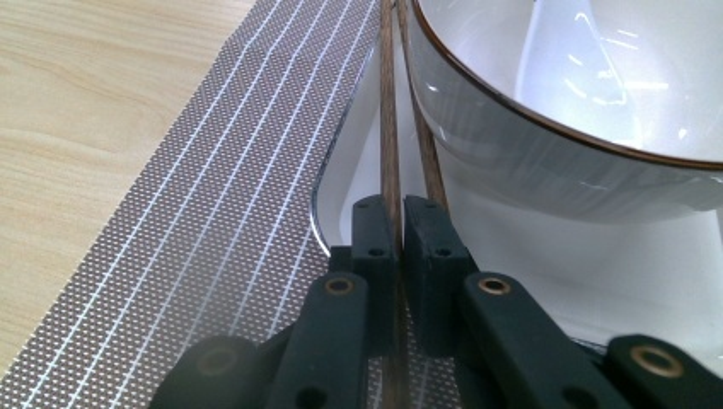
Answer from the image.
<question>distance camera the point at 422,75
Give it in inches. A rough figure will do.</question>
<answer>4 in</answer>
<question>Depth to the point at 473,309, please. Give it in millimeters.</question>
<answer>66 mm</answer>
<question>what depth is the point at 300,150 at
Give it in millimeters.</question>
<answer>156 mm</answer>
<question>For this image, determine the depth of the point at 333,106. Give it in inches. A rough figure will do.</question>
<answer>7 in</answer>
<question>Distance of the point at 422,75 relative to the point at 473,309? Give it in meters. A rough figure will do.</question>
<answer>0.07 m</answer>
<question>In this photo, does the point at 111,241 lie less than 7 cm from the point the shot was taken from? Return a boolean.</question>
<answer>false</answer>
